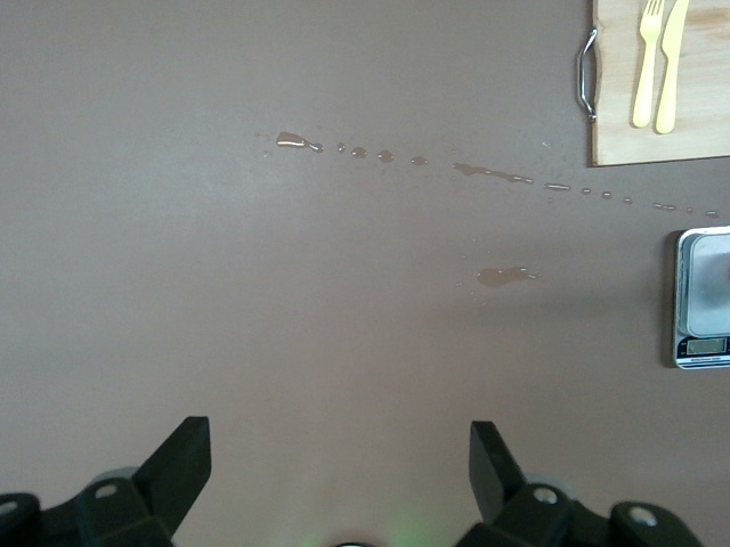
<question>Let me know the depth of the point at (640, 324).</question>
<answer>25.3 inches</answer>
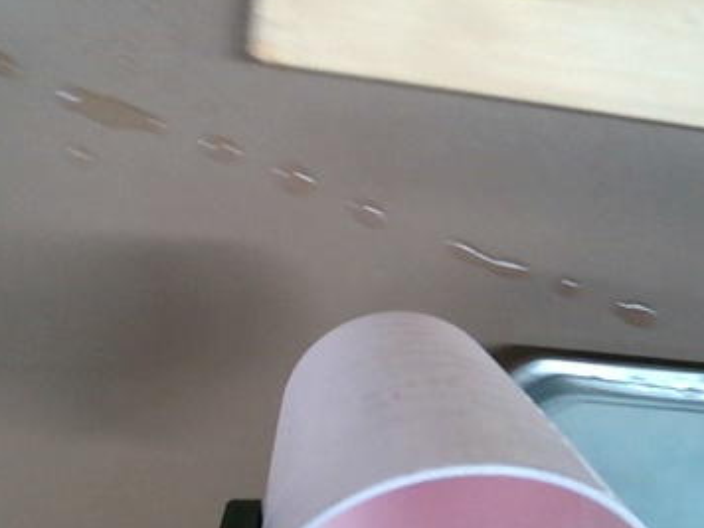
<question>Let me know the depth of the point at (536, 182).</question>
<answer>11.9 inches</answer>
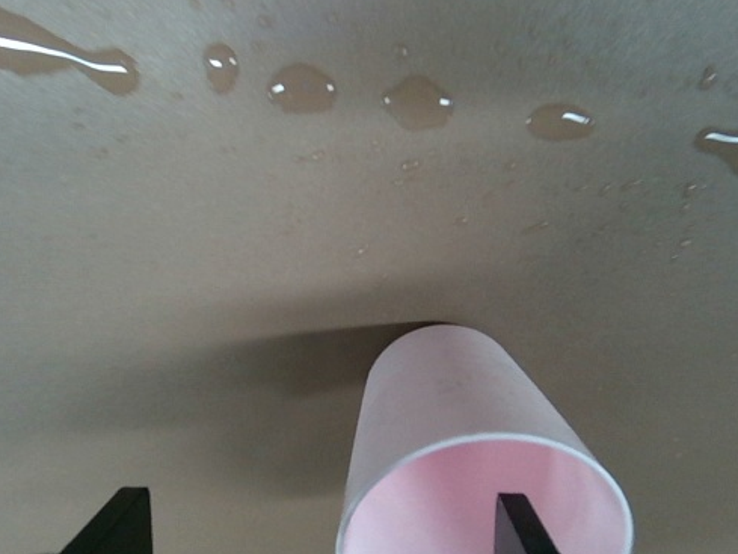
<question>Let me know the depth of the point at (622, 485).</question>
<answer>10.0 inches</answer>
